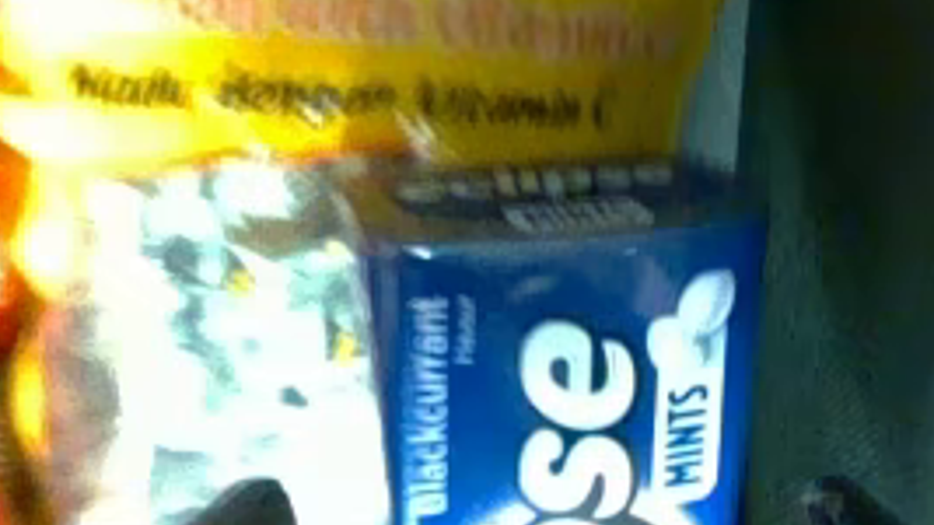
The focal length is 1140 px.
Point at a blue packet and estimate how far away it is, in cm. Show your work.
Pixel: (561, 274)
Opposite edges: (391, 484), (741, 469)
Size in the image = √((741 − 391)² + (484 − 469)²) = 350 px
Real size ≈ 3.3 cm
Depth = focal length × real size ÷ size in the image = 1140 × 3.3 ÷ 350 = 10.7 cm
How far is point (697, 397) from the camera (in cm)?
10.5
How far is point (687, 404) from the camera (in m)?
0.10
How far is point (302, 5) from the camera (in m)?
0.11
